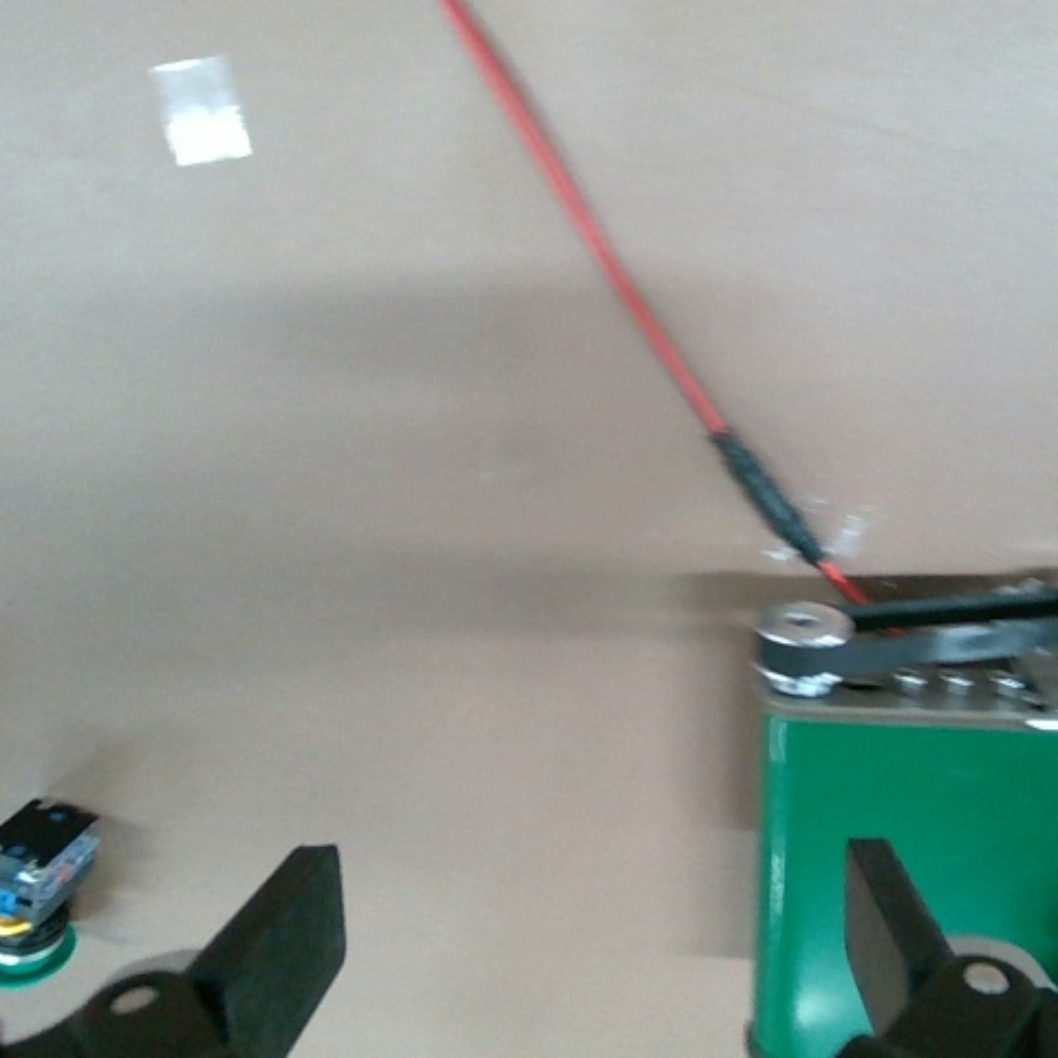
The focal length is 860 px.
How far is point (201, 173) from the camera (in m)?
0.283
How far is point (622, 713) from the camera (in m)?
0.343
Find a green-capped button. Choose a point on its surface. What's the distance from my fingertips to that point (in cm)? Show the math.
Where the fingertips would meet: pixel (599, 861), depth ≈ 16.4 cm
Green-capped button: pixel (31, 882), depth ≈ 35.9 cm
Ahead = object depth − fingertip depth = 35.9 − 16.4 = 19.5 cm
Right of the fingertips ≈ -25.3 cm
Down from the fingertips ≈ 8.4 cm
Total distance = √(ahead² + right² + down²) = √(19.5² + (-25.3)² + 8.4²) = 33.0 cm
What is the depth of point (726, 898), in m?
0.371
